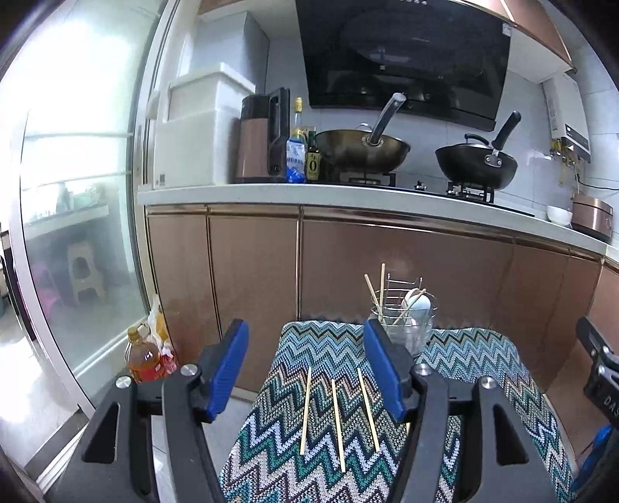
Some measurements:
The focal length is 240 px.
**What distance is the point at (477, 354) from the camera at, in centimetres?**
43.1 centimetres

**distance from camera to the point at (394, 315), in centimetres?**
45.6 centimetres

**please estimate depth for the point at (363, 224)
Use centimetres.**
52.5 centimetres

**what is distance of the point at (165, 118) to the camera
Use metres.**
0.552 metres

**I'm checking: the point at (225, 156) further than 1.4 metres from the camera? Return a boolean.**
false

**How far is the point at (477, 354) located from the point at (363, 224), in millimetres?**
428 millimetres

